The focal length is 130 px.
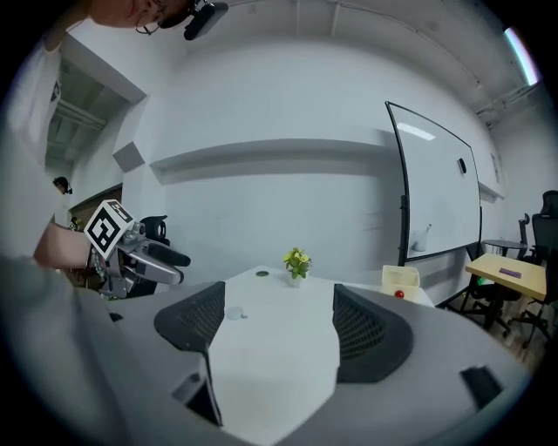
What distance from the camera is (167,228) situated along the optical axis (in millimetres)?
895

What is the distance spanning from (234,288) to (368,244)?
87.5 cm

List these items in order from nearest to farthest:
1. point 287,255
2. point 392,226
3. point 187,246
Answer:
point 287,255 < point 392,226 < point 187,246

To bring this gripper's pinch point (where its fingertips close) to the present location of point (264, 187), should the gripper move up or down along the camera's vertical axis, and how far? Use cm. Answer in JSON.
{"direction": "up", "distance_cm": 27.1}

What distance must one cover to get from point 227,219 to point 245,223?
129mm

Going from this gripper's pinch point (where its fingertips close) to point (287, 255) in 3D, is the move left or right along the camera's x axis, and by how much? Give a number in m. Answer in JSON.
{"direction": "right", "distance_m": 0.033}

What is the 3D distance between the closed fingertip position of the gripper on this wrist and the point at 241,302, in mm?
382

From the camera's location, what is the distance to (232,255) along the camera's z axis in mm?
867

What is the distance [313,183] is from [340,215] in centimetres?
27.8

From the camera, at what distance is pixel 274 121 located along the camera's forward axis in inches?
26.77

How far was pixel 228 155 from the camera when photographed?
2.743 ft

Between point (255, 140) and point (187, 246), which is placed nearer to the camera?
point (255, 140)

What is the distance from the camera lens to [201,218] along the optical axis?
0.87 meters

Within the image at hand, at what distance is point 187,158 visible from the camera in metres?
0.78

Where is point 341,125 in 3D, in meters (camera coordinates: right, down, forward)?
(0.374, -0.594, 0.662)

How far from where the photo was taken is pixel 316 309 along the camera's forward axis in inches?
13.90

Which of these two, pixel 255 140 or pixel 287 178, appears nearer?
pixel 255 140

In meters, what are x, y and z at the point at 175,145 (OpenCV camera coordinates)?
(-0.749, -0.541, 0.707)

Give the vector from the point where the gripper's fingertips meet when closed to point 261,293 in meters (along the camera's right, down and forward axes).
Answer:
(-0.064, 0.221, 0.350)

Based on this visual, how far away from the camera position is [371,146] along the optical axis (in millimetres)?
678

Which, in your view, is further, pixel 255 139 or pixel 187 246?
pixel 187 246

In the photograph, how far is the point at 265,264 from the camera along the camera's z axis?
857 mm

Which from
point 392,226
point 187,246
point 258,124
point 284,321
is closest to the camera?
point 284,321

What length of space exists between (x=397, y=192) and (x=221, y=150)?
1290 millimetres

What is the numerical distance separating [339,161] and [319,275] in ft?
2.62

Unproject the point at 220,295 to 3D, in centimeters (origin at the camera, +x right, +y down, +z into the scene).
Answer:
(-4.3, 5.3, 8.0)

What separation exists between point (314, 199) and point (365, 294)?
80.6cm
